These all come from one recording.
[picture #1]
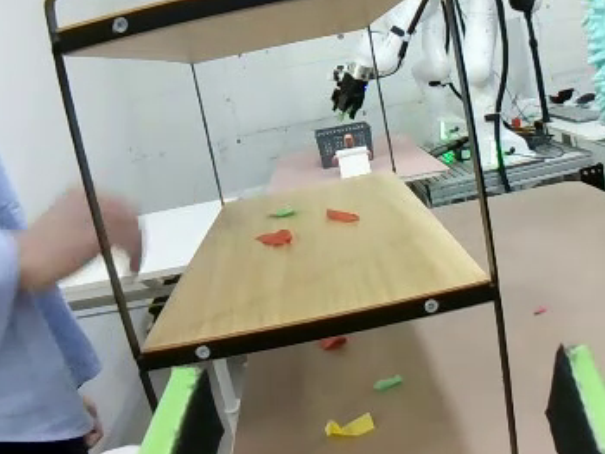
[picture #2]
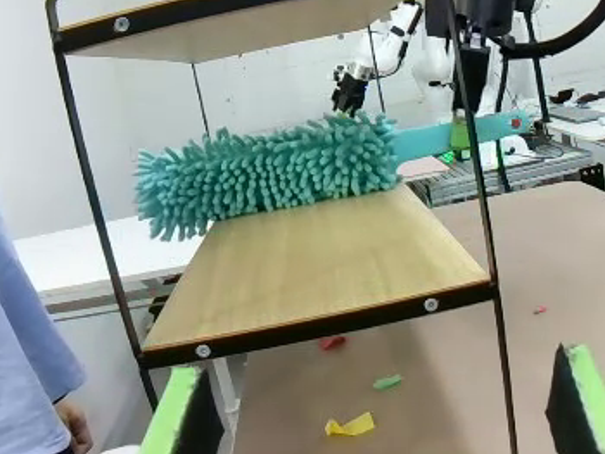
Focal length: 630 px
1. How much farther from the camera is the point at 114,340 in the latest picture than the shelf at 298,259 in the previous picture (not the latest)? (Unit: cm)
194.7 centimeters
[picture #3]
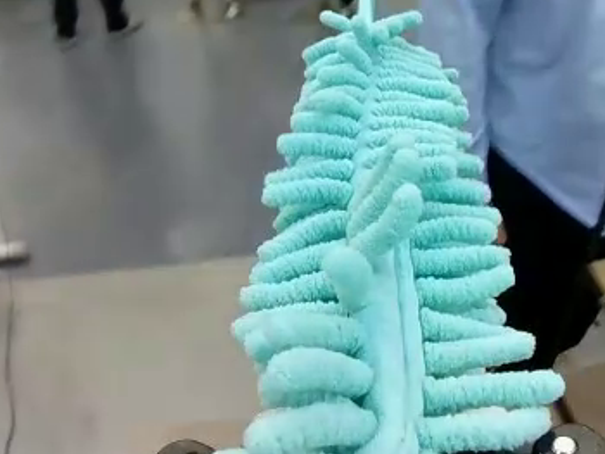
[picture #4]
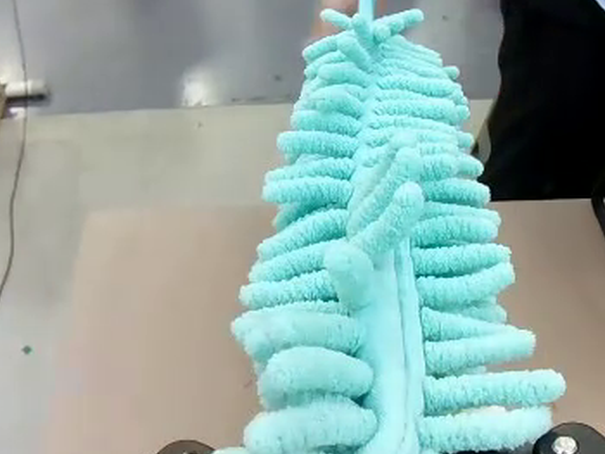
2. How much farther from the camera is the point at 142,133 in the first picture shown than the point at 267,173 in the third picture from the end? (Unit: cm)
293.2 centimeters
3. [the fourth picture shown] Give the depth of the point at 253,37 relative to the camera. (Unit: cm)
around 206.2 centimeters
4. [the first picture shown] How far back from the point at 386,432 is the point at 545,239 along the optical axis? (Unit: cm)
around 35.6 centimeters
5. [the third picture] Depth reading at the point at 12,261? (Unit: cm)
around 196.5 centimeters
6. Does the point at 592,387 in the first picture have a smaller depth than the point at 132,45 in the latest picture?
yes
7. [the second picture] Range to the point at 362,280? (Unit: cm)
around 37.4 centimeters
